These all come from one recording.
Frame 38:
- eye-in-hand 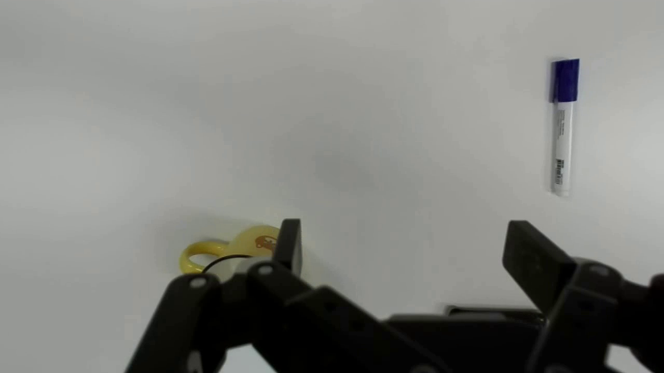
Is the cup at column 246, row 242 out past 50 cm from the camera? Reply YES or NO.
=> NO
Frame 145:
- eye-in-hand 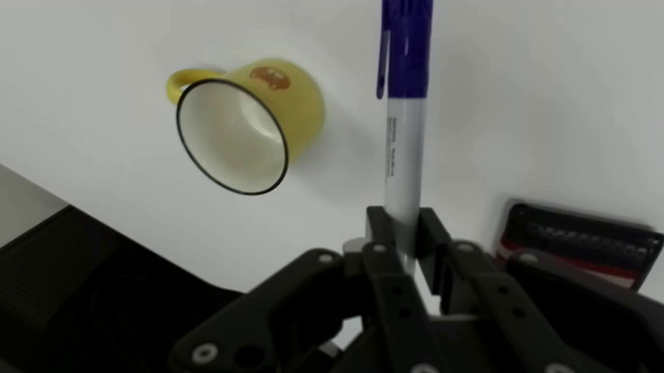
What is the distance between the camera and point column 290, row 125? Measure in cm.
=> It's roughly 28.2 cm from the lens.
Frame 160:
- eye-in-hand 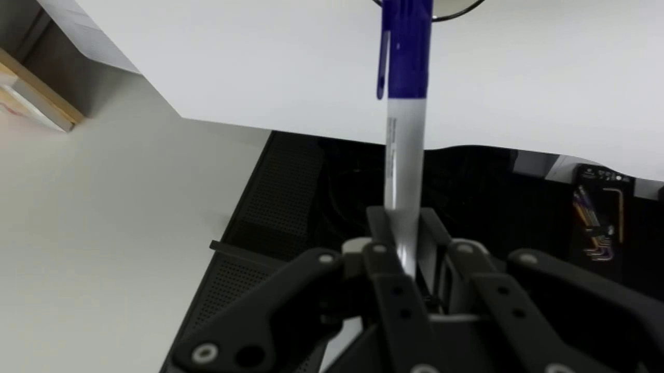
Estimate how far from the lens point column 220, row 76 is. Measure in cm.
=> The depth is 57.1 cm.
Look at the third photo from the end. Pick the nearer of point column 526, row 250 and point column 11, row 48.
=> Looks like point column 526, row 250.
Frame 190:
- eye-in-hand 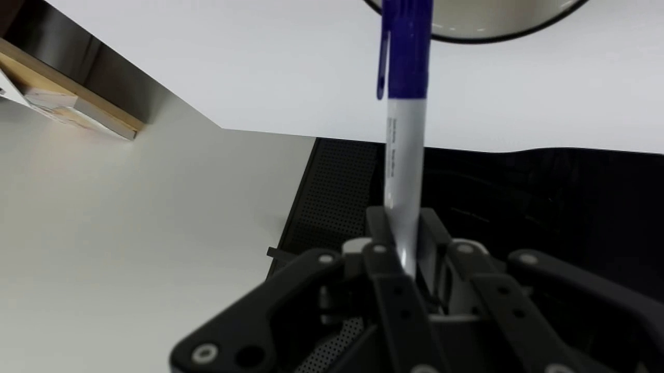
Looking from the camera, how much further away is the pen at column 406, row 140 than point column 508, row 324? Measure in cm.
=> by 6.0 cm
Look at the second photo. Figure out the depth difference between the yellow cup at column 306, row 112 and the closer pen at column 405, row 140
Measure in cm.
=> By about 15.9 cm.
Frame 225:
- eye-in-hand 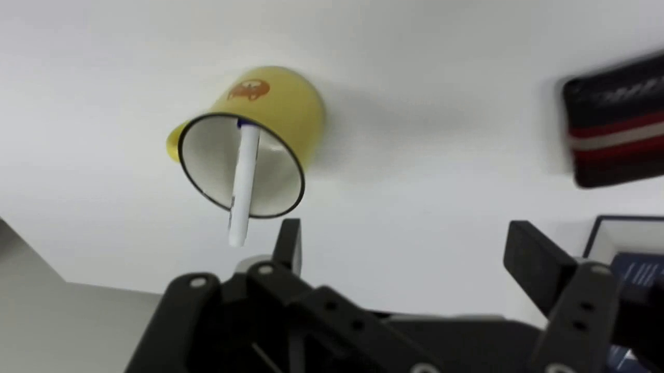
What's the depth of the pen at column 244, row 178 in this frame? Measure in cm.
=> Roughly 26.3 cm.
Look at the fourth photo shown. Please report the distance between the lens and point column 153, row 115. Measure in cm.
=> Roughly 123.4 cm.
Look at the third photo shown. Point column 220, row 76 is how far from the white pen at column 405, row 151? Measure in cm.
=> Just about 49.3 cm.
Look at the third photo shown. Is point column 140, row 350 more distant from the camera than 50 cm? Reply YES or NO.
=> YES
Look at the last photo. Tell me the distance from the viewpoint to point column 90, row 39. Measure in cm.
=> Approximately 32.8 cm.
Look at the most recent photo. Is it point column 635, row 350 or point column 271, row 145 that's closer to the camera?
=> Point column 635, row 350 is nearer the lens.
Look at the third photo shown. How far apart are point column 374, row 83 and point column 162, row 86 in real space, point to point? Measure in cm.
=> Roughly 38.4 cm.
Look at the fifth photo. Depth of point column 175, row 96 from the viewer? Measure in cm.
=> 35.3 cm from the camera.
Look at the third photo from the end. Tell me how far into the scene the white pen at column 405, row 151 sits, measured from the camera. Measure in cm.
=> It's about 14.7 cm away.
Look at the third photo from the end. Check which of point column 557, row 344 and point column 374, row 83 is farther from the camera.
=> The more distant is point column 374, row 83.
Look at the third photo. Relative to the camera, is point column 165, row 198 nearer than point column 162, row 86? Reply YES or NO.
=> NO
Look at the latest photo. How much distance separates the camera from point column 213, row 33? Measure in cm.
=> It's 30.2 cm away.
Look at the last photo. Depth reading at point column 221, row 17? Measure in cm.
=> 29.2 cm, roughly.
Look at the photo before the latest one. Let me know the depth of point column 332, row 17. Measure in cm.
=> It's 31.9 cm away.
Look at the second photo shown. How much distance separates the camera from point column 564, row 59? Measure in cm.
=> It's about 25.8 cm away.
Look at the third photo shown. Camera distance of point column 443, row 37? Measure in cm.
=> Roughly 38.6 cm.
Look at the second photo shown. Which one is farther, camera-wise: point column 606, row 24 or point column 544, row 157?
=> Point column 544, row 157 is further.
